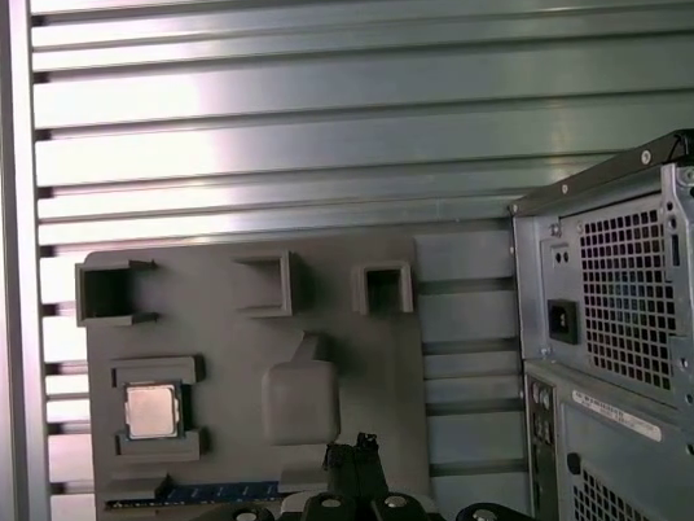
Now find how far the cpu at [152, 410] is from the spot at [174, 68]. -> 0.229 metres.
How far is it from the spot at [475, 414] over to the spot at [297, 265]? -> 0.153 metres.
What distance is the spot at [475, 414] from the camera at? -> 0.341 metres.
